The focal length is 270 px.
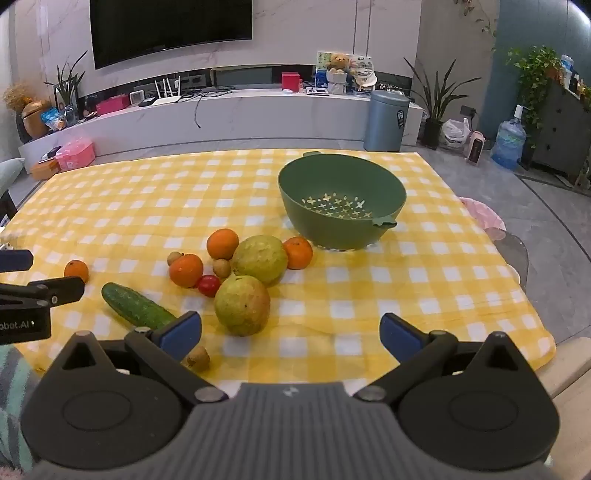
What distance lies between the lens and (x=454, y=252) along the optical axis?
1.329 feet

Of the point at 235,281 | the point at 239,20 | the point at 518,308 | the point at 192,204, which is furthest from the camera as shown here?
the point at 239,20

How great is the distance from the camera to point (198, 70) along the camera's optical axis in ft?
5.21

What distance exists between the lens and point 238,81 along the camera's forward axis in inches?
67.09

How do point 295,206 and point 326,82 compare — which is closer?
point 295,206

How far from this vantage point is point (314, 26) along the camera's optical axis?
1410mm

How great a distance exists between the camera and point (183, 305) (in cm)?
32.6

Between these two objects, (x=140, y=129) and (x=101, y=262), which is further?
(x=140, y=129)

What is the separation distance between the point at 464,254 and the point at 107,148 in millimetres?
2250

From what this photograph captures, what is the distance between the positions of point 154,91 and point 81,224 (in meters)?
1.75

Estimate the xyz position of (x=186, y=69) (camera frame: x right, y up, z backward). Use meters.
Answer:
(-0.750, 1.284, -1.570)

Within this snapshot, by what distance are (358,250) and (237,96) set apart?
1.57 m

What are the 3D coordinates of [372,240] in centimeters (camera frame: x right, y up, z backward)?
(11.5, 1.3, -38.2)

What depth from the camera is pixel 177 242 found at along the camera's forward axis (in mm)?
411

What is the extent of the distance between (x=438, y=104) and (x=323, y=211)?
1.81 m

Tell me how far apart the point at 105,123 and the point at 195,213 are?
5.908ft

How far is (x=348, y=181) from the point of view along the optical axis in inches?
19.08

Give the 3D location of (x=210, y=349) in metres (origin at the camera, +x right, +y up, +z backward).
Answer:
(-0.089, -0.112, -0.284)

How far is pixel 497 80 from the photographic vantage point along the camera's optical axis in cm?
154.4

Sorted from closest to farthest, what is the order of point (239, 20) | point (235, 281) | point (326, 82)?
point (235, 281) → point (239, 20) → point (326, 82)

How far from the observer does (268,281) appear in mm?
331

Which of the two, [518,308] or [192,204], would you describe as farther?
[192,204]

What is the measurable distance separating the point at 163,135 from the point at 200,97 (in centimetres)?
37.1
